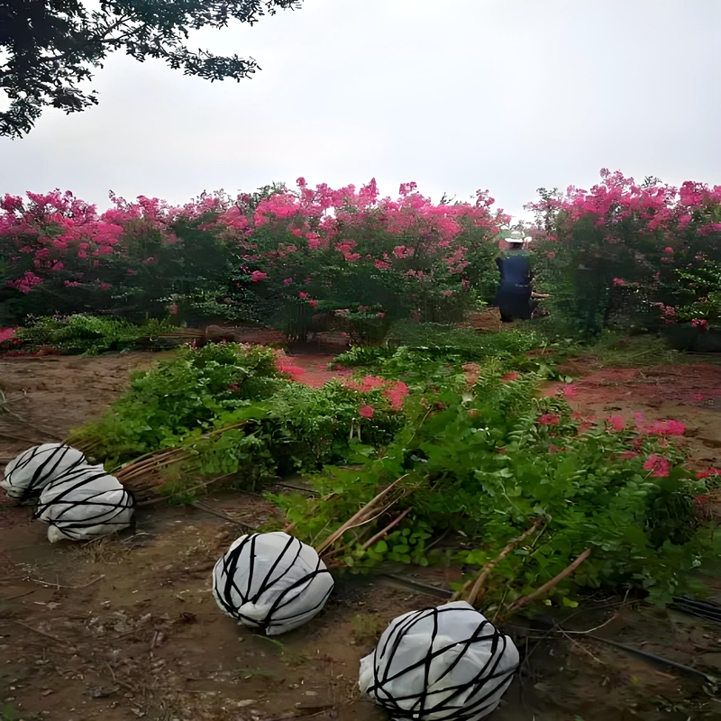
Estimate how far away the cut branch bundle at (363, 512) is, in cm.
194.2
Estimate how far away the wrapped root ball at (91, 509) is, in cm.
220.1
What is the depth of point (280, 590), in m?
1.662
